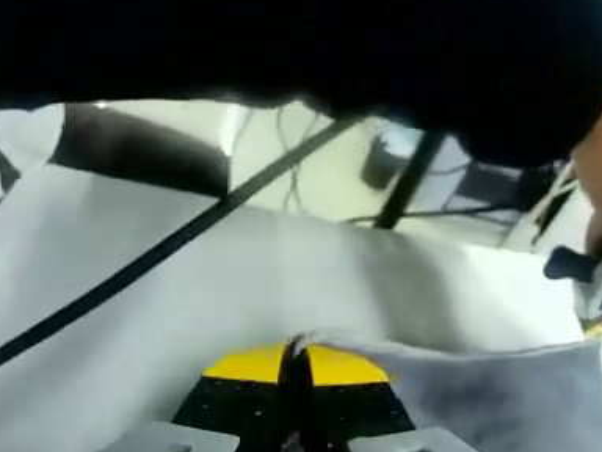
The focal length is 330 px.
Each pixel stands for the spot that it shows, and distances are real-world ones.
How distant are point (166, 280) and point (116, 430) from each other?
0.279 feet

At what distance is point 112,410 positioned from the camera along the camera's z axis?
0.102 metres

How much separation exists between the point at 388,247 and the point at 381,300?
0.062m

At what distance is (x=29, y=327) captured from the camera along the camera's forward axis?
10.7 cm

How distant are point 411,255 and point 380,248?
3.1cm

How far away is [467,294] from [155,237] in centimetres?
23.9

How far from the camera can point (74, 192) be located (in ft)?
0.586

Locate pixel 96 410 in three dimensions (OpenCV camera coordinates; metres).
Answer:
(-0.079, 0.076, 0.098)

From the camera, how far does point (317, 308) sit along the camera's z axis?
0.615ft

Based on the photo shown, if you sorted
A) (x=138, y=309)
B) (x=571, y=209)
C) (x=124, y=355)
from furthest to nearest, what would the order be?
(x=571, y=209) > (x=138, y=309) > (x=124, y=355)

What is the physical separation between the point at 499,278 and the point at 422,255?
0.325 feet

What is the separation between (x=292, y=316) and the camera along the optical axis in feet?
0.580

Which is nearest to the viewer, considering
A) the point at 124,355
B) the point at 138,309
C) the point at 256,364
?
the point at 256,364

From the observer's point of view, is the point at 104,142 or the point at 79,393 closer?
the point at 79,393

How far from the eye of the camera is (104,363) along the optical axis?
0.115 m

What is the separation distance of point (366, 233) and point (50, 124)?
0.516 metres

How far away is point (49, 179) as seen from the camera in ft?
0.577

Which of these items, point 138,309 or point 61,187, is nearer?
point 138,309

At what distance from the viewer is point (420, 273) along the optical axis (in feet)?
0.814

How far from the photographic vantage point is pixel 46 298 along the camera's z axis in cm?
12.2

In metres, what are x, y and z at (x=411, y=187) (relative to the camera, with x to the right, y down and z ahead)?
(0.154, -0.051, 0.443)

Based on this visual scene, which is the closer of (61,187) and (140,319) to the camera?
(140,319)

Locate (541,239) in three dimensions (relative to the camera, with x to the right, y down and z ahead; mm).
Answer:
(1904, 156, 2135)
